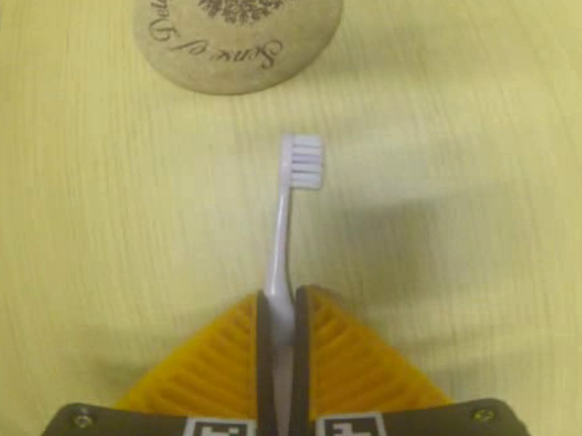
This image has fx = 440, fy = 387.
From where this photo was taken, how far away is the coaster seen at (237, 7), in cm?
Around 15.7 cm.

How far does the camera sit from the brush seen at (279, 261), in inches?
6.0 in from the camera.

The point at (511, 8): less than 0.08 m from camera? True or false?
False

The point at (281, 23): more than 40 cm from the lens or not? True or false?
False

